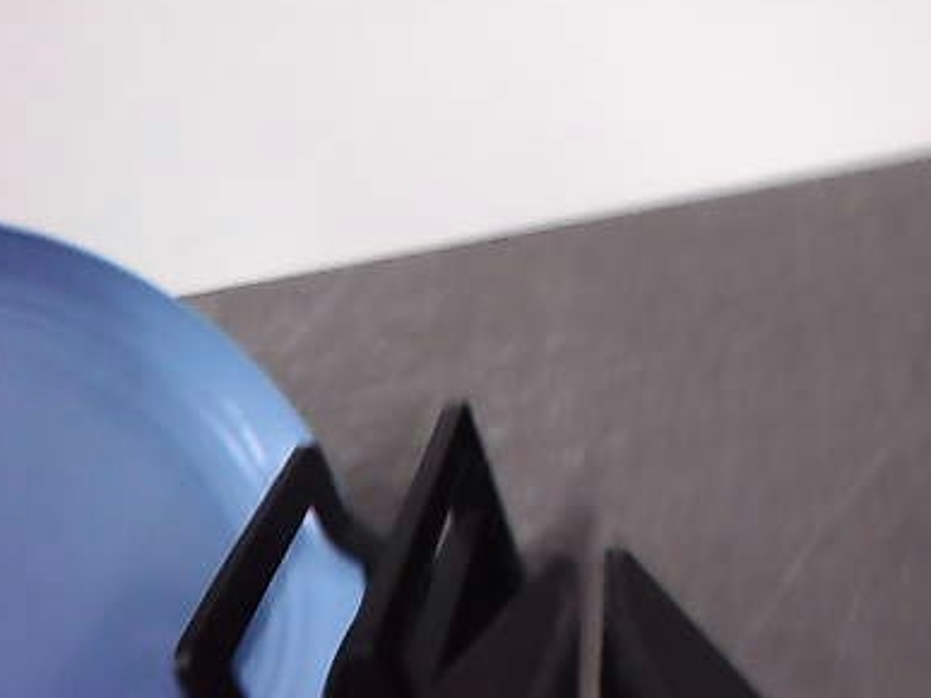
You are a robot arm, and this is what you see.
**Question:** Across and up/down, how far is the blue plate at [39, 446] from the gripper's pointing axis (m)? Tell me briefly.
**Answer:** Shift 0.167 metres left and 0.082 metres down.

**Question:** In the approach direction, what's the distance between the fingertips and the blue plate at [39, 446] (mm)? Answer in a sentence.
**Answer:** Projected onto the approach axis, the distance from the fingertips to the blue plate at [39, 446] comes to 193 millimetres.

